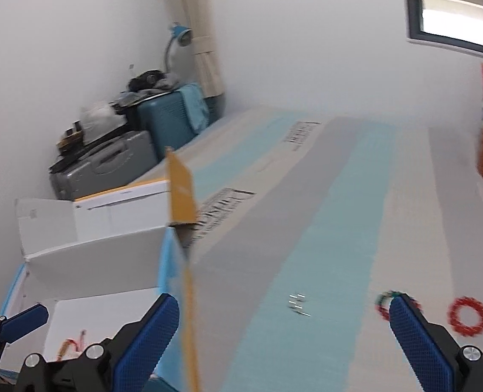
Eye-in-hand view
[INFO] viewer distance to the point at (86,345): 33 centimetres
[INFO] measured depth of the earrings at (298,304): 35 centimetres
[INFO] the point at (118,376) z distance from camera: 6 centimetres
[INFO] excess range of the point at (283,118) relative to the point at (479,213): 73 centimetres
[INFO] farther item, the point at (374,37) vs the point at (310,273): the point at (374,37)
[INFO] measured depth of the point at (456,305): 27 centimetres
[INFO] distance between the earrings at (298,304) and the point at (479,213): 53 centimetres
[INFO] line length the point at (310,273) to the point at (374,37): 108 centimetres
